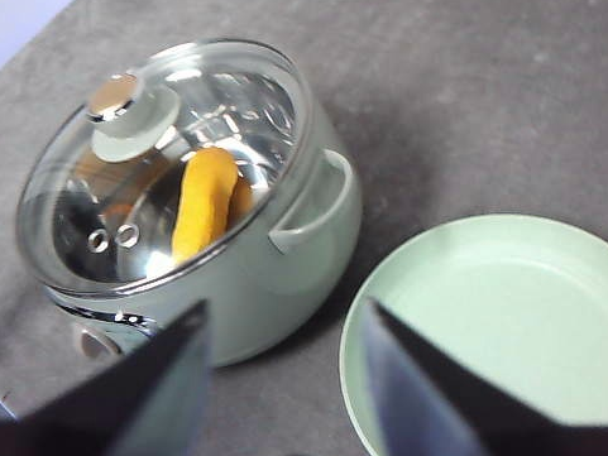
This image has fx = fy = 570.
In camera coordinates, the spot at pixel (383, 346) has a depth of 11.0 cm.
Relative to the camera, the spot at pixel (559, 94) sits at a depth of 48.5 cm.
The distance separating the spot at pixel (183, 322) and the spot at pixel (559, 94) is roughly 46.1 cm.
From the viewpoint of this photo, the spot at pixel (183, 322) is 11.4 cm away.
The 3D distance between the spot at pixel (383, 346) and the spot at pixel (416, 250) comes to 32.3 cm.
